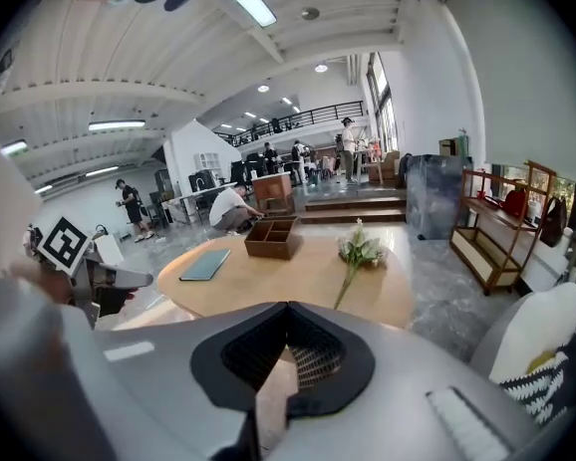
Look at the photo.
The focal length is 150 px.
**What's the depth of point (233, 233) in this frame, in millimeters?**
about 2097mm

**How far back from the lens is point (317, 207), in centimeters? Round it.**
about 226cm

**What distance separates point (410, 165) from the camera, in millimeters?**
about 1235mm

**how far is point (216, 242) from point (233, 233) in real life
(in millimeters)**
about 1341mm

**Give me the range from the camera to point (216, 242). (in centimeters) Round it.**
about 81cm

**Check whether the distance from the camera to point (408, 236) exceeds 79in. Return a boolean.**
false

